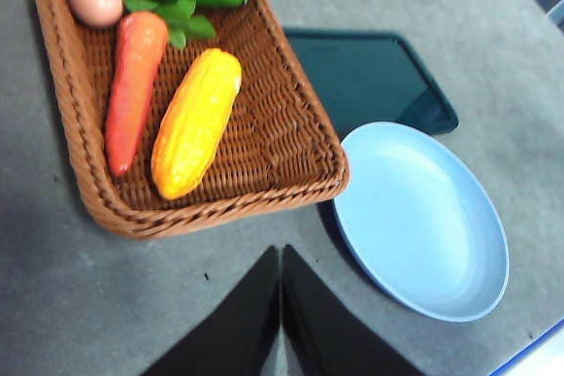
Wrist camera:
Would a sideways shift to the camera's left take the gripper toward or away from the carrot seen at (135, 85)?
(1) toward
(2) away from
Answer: (1)
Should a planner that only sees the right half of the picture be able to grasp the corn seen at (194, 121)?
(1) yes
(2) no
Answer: (2)
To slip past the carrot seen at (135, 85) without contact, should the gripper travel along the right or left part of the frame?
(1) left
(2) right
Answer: (2)
